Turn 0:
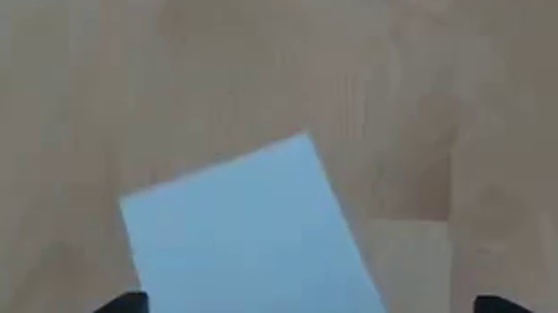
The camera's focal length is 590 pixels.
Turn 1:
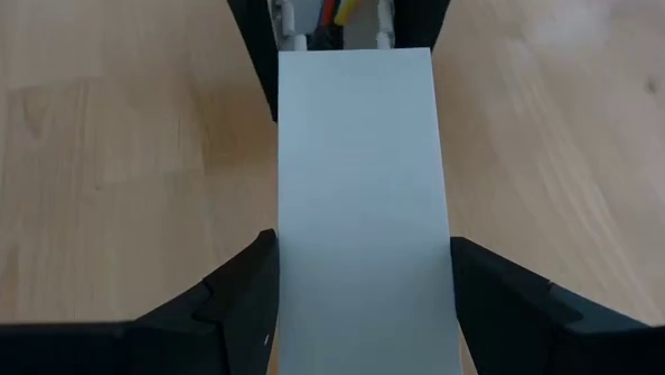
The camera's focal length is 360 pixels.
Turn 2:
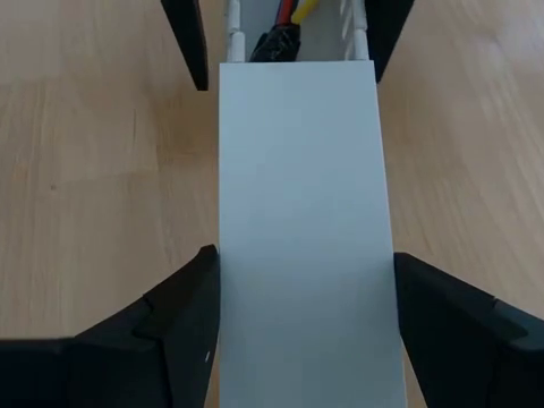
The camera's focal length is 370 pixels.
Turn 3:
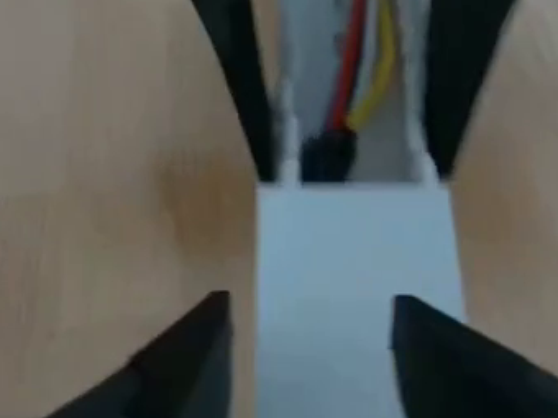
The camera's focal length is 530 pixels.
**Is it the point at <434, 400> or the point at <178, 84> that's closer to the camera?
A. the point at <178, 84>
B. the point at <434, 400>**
B.

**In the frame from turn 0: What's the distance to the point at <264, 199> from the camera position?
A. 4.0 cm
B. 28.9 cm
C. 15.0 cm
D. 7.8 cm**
C.

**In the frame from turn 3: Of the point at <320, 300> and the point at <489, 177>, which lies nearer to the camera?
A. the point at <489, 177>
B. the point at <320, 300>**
B.

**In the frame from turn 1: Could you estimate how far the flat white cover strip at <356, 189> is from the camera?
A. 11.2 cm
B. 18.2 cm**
A.

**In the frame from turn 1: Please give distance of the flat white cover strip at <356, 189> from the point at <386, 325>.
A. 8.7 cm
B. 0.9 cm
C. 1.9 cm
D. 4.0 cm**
D.

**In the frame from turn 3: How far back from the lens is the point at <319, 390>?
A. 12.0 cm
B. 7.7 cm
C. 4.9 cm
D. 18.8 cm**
A.

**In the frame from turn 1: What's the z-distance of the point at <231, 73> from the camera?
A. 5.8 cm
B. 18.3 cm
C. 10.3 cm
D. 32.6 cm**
B.

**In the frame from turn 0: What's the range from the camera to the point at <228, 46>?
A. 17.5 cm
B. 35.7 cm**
A.

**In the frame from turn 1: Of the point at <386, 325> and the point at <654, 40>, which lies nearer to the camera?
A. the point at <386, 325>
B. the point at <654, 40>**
A.

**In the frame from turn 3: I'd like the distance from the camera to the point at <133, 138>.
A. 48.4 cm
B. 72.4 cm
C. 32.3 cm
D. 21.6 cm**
D.

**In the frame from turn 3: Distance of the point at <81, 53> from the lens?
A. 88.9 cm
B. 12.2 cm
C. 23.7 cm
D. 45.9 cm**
C.

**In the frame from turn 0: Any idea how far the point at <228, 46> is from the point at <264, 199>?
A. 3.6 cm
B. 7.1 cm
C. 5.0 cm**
C.

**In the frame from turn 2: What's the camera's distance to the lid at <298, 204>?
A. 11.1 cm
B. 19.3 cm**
A.

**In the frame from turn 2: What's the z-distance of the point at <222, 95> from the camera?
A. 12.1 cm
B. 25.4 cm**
A.

